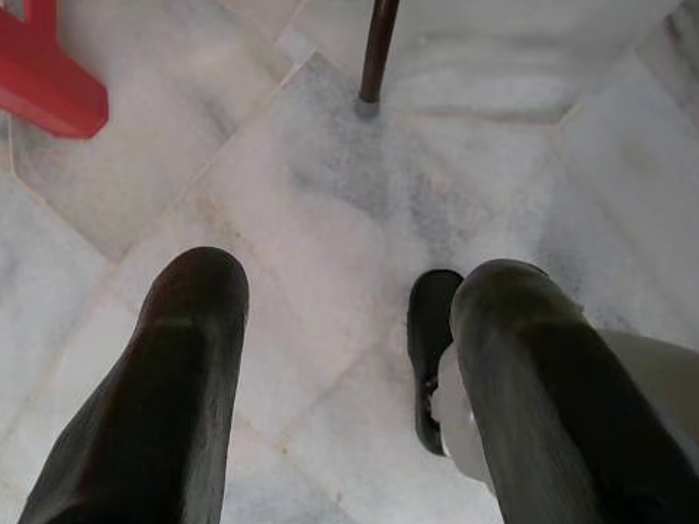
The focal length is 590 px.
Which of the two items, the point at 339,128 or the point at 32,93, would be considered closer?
the point at 32,93

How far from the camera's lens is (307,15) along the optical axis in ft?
2.092

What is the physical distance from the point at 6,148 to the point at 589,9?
2.201 ft

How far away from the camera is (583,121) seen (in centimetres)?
63.9

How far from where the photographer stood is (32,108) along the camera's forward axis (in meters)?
0.548

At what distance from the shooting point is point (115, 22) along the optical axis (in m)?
0.644

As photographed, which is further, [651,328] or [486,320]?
[651,328]

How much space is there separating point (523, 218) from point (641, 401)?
592 millimetres

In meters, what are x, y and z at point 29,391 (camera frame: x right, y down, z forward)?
(-0.370, 0.150, 0.644)

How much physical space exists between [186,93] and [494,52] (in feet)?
1.120

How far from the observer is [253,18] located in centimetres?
63.9

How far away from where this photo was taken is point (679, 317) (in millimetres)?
638

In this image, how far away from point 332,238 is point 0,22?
0.369 m

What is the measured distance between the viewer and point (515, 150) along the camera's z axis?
0.638 metres

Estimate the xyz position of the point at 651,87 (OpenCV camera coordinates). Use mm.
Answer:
(322, -187, 640)

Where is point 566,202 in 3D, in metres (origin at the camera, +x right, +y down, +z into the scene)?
(0.230, -0.064, 0.638)

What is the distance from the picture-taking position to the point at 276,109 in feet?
2.099

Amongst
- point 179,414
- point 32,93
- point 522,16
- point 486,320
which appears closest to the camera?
point 179,414

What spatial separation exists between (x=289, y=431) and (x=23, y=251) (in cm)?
36.9

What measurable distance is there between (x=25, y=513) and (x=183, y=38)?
664 millimetres

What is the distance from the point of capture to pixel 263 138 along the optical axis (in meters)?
0.640

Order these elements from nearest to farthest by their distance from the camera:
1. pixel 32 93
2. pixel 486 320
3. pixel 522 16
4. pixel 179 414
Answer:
pixel 179 414 < pixel 486 320 < pixel 32 93 < pixel 522 16
